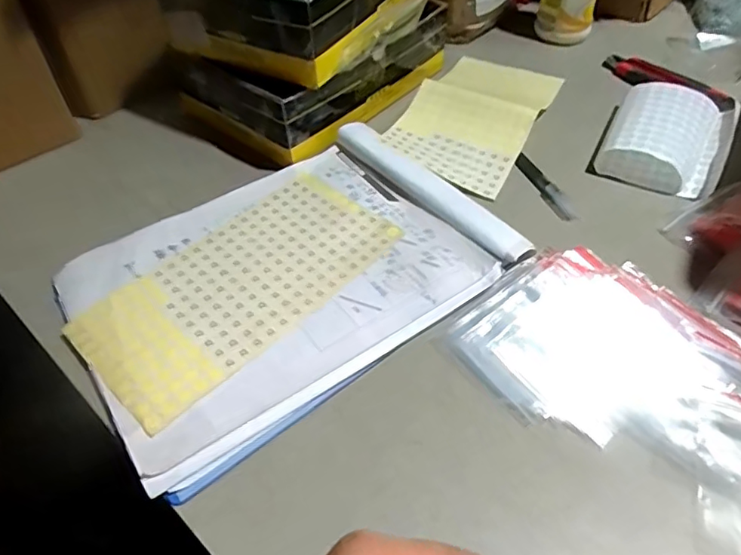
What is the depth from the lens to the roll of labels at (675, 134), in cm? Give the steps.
Opposite edges: (611, 121), (727, 157)
True size across the view ≈ 11.4 cm
Size in the image = √((727 - 611)² + (157 - 121)²) = 121 px
Focal length ≈ 550 px
Depth = focal length × true size / size in the image = 550 × 11.4 / 121 = 51.8 cm
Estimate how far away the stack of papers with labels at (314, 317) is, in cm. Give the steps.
Opposite edges: (144, 492), (518, 232)
True size across the view ≈ 35.8 cm
Size in the image = √((518 - 144)² + (492 - 232)²) = 455 px
Depth = focal length × true size / size in the image = 550 × 35.8 / 455 = 43.3 cm
